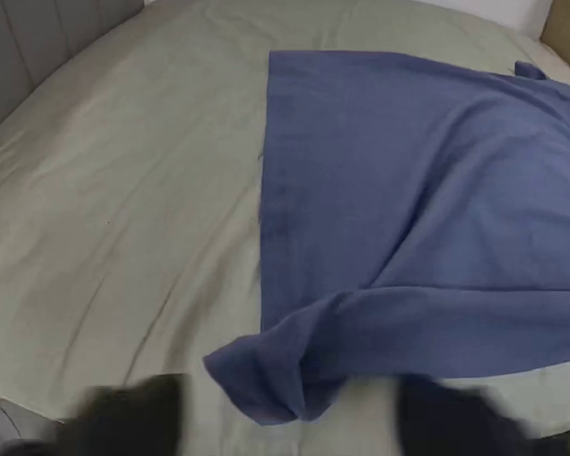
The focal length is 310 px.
3D dist the surface at (167, 242) to the surface at (85, 82) ... 41.6cm
3D dist the surface at (393, 5) to the surface at (424, 223) ... 82.8cm
3D dist the surface at (90, 156) to the surface at (319, 120) ... 24.6cm
